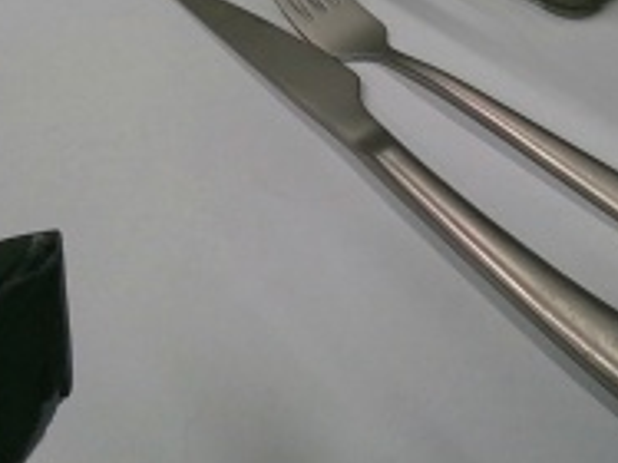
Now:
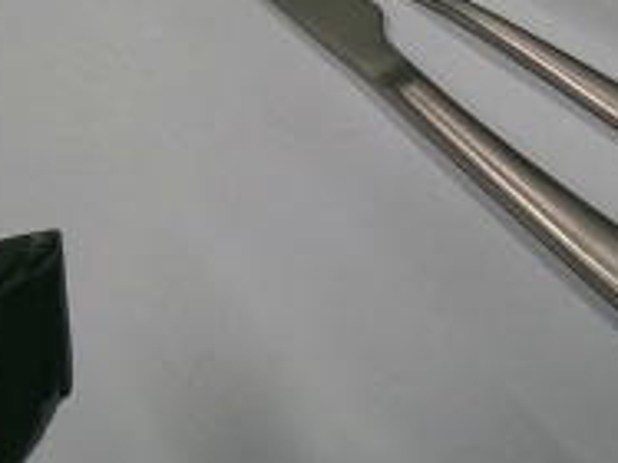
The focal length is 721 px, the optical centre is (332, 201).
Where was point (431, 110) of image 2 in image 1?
[405, 176]
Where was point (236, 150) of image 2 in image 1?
[224, 213]
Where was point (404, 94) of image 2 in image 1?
[380, 160]
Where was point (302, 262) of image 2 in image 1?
[286, 321]
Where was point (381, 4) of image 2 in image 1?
[358, 71]
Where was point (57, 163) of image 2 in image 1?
[58, 228]
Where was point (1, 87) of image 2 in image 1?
[4, 154]
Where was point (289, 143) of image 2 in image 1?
[273, 207]
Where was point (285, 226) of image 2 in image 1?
[270, 286]
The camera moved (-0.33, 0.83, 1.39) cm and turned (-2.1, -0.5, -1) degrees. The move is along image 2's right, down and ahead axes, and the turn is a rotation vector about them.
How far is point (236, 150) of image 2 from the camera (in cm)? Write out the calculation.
Match in image 1: (224, 213)
Lens distortion: small
Corrected for the turn = (224, 213) rotated by (2.1, 0.5, 1) degrees = (230, 185)
Shift in y = 185 - 150 = 35 px
Pixels from centre = 185 - 201 = -16 px
Depth = (focal length * move down - pixels from centre * move ahead) / shift = (721 * 0.83 - (-16) * 1.39) / 35 = (598.43 - (-22.24)) / 35 = 620.67 / 35 = 17.7 cm
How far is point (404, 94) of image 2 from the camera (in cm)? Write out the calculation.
Match in image 1: (380, 160)
Lens distortion: small
Corrected for the turn = (380, 160) rotated by (2.1, 0.5, 1) degrees = (387, 134)
Shift in y = 134 - 94 = 40 px
Pixels from centre = 134 - 201 = -67 px
Depth = (focal length * move down - pixels from centre * move ahead) / shift = (721 * 0.83 - (-67) * 1.39) / 40 = (598.43 - (-93.13)) / 40 = 691.56 / 40 = 17.3 cm
